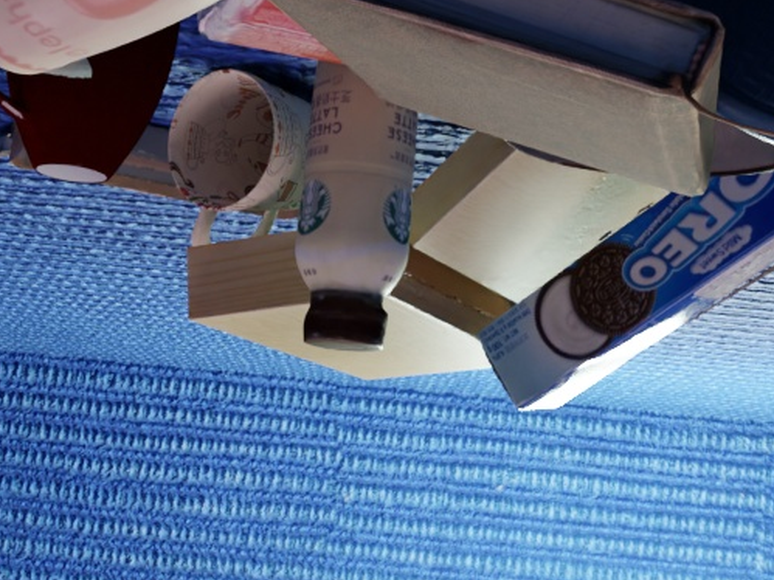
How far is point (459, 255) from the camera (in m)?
0.821
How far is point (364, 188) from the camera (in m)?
0.675
